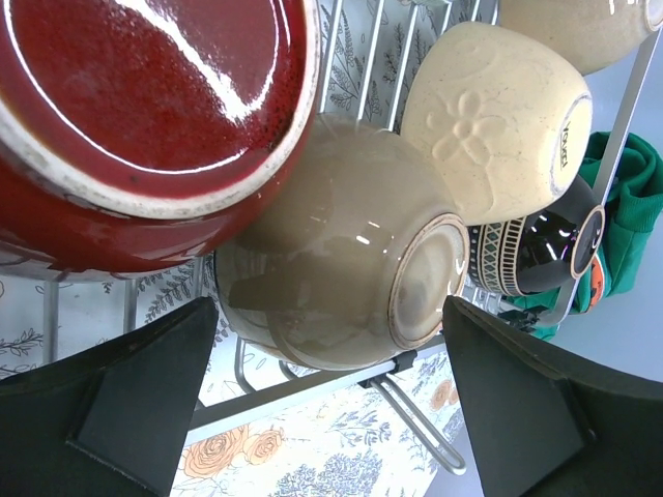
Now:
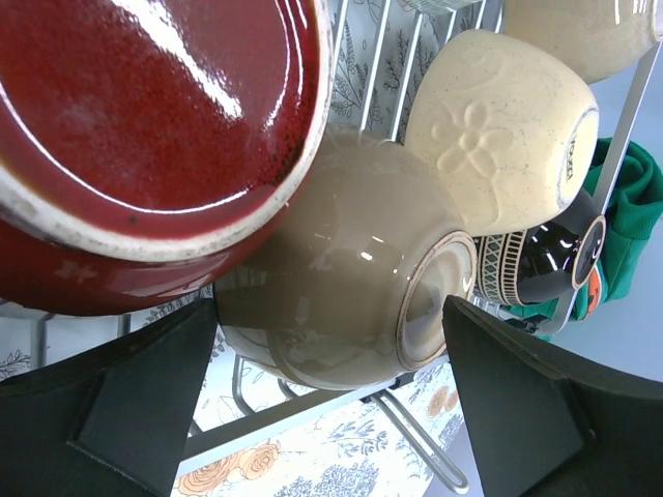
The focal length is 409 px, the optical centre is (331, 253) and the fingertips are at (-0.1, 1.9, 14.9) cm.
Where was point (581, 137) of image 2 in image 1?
[574, 124]
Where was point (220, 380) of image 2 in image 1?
[223, 365]
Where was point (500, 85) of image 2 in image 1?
[493, 74]
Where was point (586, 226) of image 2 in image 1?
[585, 215]
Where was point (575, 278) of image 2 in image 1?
[574, 267]
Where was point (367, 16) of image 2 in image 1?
[364, 8]
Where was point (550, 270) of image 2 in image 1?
[549, 260]
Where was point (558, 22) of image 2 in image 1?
[553, 13]
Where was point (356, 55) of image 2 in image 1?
[355, 48]
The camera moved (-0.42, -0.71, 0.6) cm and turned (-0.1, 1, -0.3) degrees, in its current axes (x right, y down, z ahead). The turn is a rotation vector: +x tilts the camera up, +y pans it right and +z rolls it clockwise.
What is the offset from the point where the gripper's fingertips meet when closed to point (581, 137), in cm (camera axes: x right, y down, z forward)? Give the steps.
In image 1: (574, 124)
Lens distortion: small
With the camera's turn undone = (574, 124) rotated by (0.1, -1, 0.3) degrees = (565, 126)
Disparity in x = 565 - 581 = -16 px
Pixels from centre = 565 - 331 = 234 px
Depth = (focal length * move right - pixels from centre * move ahead) / disparity = (409 * (-0.42) - 234 * 0.6) / (-16) = (-171.78 - 140.4) / (-16) = -312.18 / (-16) = 19.5 cm
Right of the camera ~ 12.1 cm
Down from the camera ~ -5.6 cm
From the fingertips = (right, down, depth) - fingertips = (12.1, -5.6, 19.5) - (-0.1, 1.9, 14.9) = (12.2, -7.5, 4.6) cm
Between the fingers? no
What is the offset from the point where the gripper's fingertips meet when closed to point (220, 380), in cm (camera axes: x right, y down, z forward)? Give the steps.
In image 1: (223, 365)
Lens distortion: small
With the camera's turn undone = (223, 365) rotated by (0.1, -1, 0.3) degrees = (215, 364)
Disparity in y = 364 - 380 = -16 px
Pixels from centre = 364 - 253 = 111 px
Depth = (focal length * move down - pixels from centre * move ahead) / disparity = (409 * (-0.71) - 111 * 0.6) / (-16) = (-290.39 - 66.6) / (-16) = -356.99 / (-16) = 22.3 cm
Right of the camera = (x - centre x) * depth / focal length = (220 - 331) * 22.3 / 409 = -6.1 cm
Down from the camera = (y - centre y) * depth / focal length = (380 - 253) * 22.3 / 409 = 6.9 cm
From the fingertips = (right, down, depth) - fingertips = (-6.1, 6.9, 22.3) - (-0.1, 1.9, 14.9) = (-6.0, 5.0, 7.4) cm
Between the fingers? no
